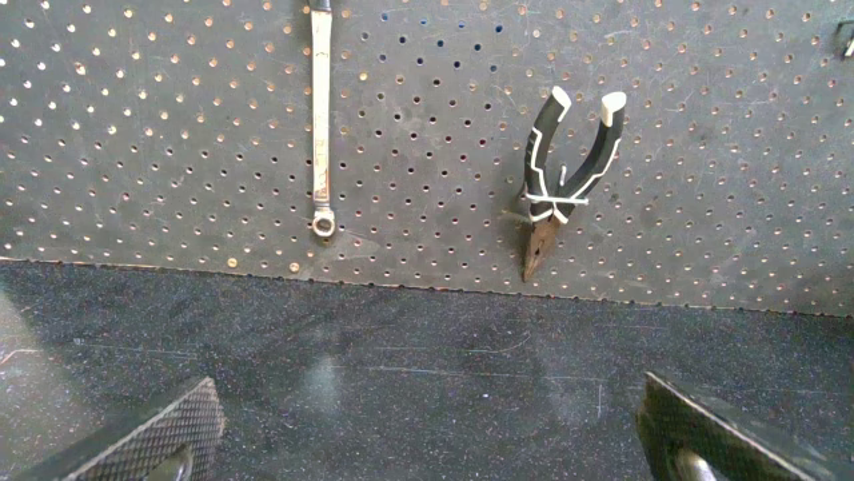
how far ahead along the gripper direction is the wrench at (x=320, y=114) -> 239 millimetres more.
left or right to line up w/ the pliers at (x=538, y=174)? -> Hmm, right.
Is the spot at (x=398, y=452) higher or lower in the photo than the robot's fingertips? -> In the photo, the spot at (x=398, y=452) appears lower than the robot's fingertips.
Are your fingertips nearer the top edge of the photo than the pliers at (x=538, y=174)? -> No.
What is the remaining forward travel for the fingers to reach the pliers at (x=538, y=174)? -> The pliers at (x=538, y=174) is 215 millimetres ahead.
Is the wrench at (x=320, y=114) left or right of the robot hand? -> The answer is left.
